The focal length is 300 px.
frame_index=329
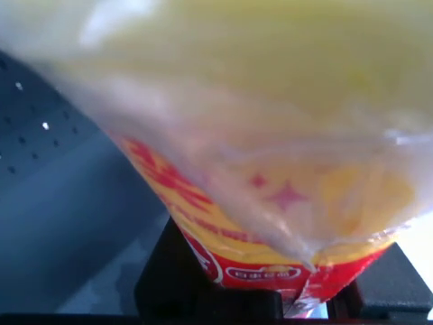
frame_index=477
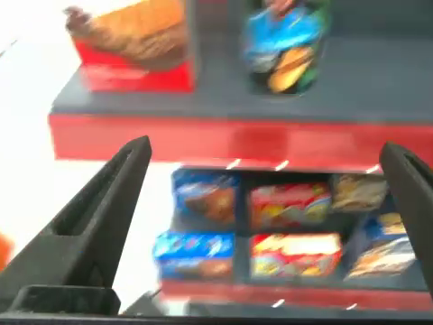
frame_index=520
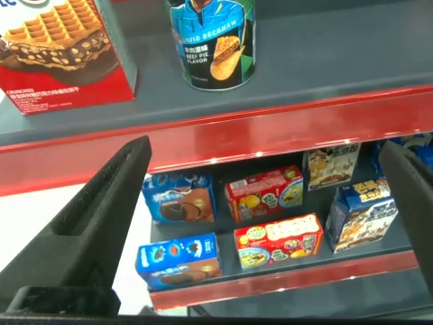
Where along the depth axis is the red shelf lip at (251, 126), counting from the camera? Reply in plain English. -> From the viewpoint of this photo, the red shelf lip at (251, 126) is 23.6 cm away.
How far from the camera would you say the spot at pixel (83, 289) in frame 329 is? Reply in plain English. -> Measured from the camera, the spot at pixel (83, 289) in frame 329 is 25.3 cm away.
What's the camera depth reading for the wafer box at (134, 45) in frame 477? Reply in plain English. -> From where the picture was taken, the wafer box at (134, 45) in frame 477 is about 23.7 cm away.
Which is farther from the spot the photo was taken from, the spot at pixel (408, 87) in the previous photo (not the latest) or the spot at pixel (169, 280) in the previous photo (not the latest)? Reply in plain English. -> Between the spot at pixel (169, 280) in the previous photo (not the latest) and the spot at pixel (408, 87) in the previous photo (not the latest), the one that lies farther from the camera is the spot at pixel (169, 280) in the previous photo (not the latest).
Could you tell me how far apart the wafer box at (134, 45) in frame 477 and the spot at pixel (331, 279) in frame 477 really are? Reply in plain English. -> The vector from the wafer box at (134, 45) in frame 477 to the spot at pixel (331, 279) in frame 477 has a length of 51.4 cm.
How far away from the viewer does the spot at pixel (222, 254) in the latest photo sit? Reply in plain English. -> The scene depth at the spot at pixel (222, 254) in the latest photo is 57.5 cm.
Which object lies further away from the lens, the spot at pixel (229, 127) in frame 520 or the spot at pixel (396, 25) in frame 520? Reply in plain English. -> Of the spot at pixel (229, 127) in frame 520 and the spot at pixel (396, 25) in frame 520, the more distant from the viewpoint is the spot at pixel (396, 25) in frame 520.
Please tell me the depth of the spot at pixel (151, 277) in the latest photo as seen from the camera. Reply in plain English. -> The distance between the lens and the spot at pixel (151, 277) in the latest photo is 51.5 cm.
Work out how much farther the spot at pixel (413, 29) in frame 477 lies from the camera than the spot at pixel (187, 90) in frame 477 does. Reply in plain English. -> With the spot at pixel (187, 90) in frame 477 set to zero depth, the spot at pixel (413, 29) in frame 477 sits at 6.4 cm.
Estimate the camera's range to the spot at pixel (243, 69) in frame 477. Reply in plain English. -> Looking through the camera, the spot at pixel (243, 69) in frame 477 is about 28.5 cm away.
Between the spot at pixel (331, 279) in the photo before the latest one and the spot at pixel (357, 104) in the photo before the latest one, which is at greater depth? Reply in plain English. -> Out of the spot at pixel (331, 279) in the photo before the latest one and the spot at pixel (357, 104) in the photo before the latest one, the one further from the camera is the spot at pixel (331, 279) in the photo before the latest one.
